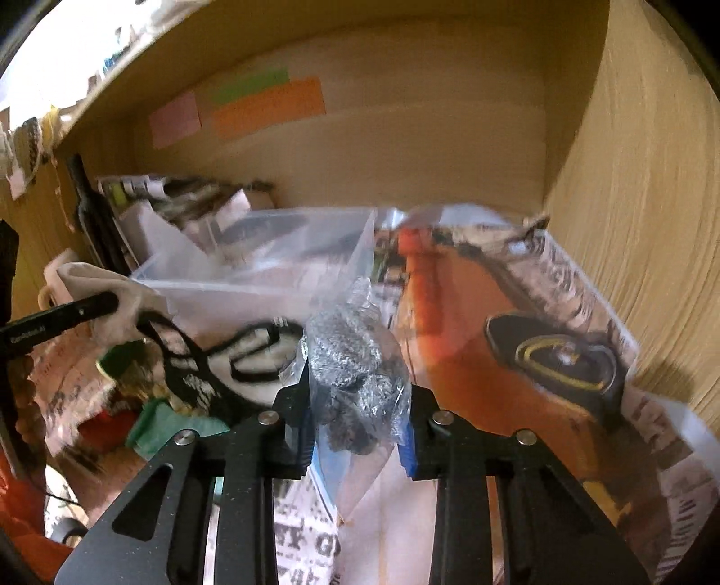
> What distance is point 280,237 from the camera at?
14.9 inches
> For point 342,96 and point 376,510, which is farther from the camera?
Point 342,96
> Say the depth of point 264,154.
15.5 inches
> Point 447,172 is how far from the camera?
13.7 inches
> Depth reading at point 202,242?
15.0 inches
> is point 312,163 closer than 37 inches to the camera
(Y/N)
Y
